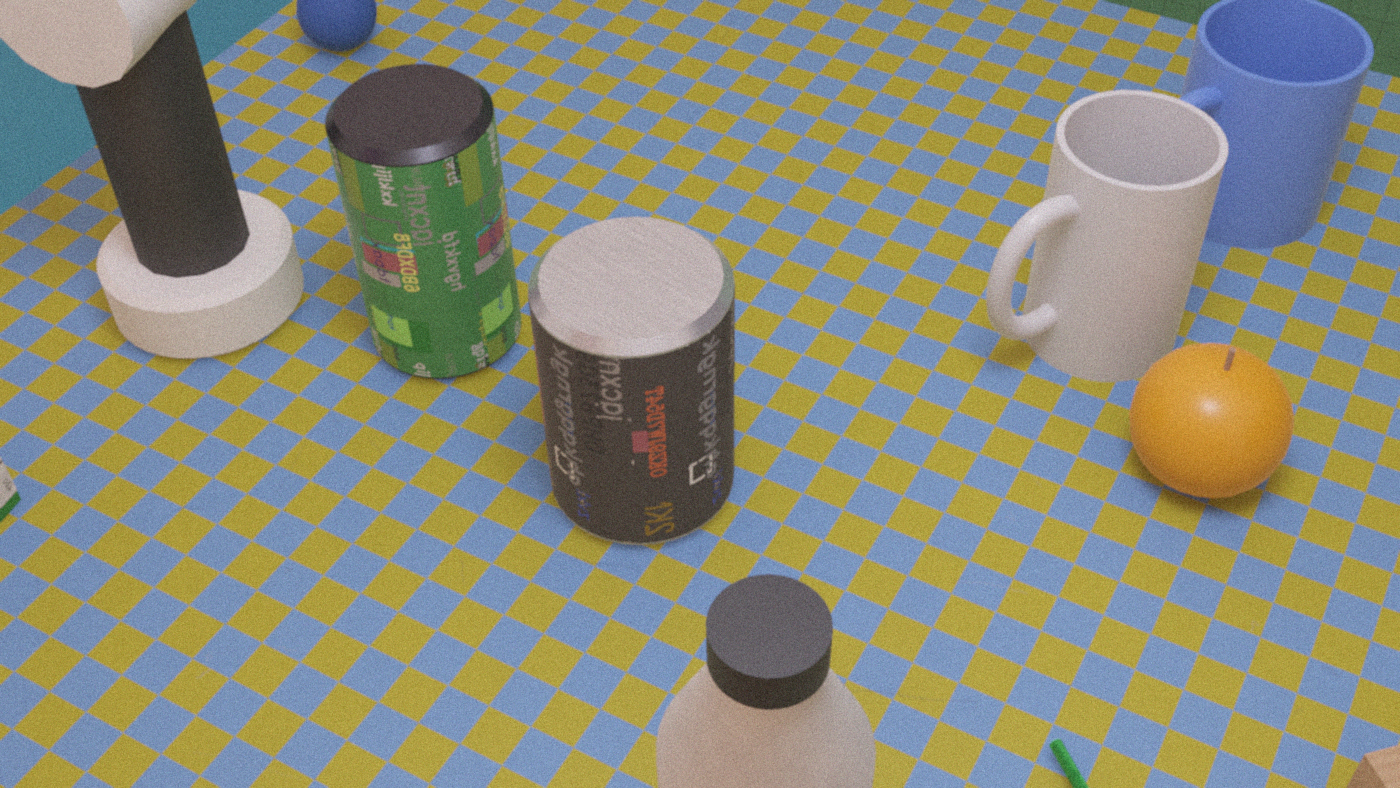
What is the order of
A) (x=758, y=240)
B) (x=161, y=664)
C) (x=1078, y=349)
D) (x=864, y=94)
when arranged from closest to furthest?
(x=161, y=664) < (x=1078, y=349) < (x=758, y=240) < (x=864, y=94)

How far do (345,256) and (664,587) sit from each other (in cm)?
24.9

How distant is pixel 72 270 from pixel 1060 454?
1.505 ft

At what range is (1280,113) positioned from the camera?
67.4cm

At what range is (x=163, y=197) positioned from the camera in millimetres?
640

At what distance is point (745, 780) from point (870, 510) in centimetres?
25.3

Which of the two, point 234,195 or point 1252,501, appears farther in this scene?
point 234,195

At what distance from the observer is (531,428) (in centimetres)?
65.3

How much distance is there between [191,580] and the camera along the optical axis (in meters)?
0.60

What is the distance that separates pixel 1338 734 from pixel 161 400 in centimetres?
48.5

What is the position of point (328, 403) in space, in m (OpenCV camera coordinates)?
(-0.159, 0.004, 0.665)

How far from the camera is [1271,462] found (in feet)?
1.94

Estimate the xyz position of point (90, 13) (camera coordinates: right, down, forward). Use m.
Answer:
(-0.220, -0.138, 0.562)

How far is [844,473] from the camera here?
0.63 meters

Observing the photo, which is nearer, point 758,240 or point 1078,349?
point 1078,349

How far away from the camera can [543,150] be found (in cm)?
78.9

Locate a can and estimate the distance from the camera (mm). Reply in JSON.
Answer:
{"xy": [427, 218], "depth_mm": 607}

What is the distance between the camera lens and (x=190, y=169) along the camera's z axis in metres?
0.64
